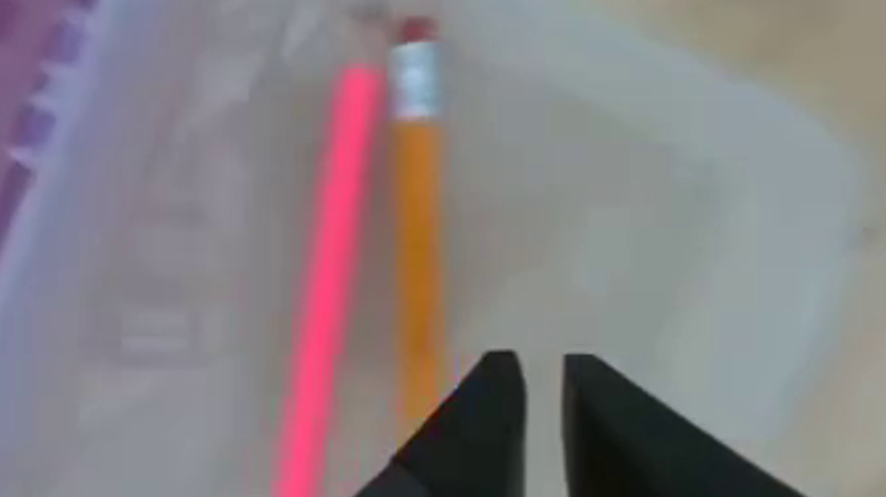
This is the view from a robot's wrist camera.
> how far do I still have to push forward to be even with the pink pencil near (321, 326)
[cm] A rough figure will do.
6 cm
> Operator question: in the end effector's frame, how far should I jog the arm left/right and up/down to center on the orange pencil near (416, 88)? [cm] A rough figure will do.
left: 2 cm and up: 3 cm
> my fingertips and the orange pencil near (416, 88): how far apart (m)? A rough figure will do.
0.08 m
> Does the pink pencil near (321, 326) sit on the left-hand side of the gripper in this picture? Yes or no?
yes
